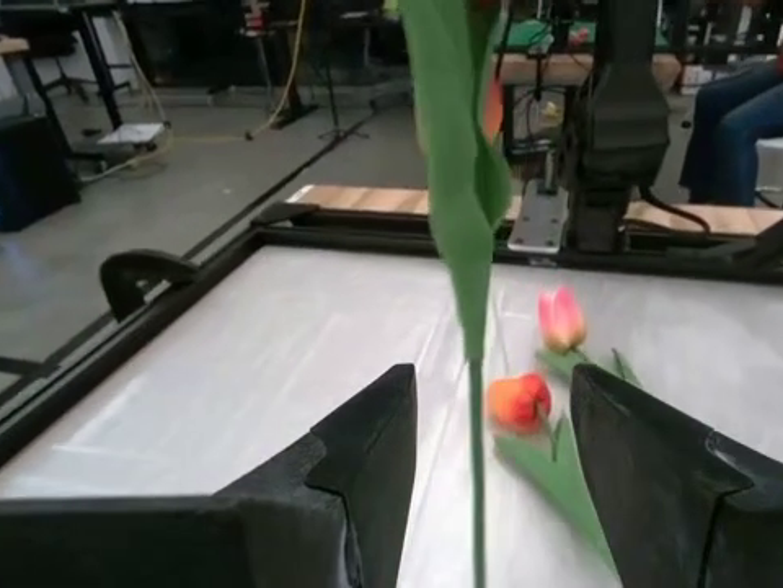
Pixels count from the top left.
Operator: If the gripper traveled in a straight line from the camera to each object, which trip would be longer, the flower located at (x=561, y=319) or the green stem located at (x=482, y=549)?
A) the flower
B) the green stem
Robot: A) the flower
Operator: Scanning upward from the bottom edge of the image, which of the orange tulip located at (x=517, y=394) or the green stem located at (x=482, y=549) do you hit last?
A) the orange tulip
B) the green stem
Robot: A) the orange tulip
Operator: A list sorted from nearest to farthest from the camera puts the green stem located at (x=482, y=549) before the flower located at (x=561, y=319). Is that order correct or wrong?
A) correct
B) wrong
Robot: A) correct
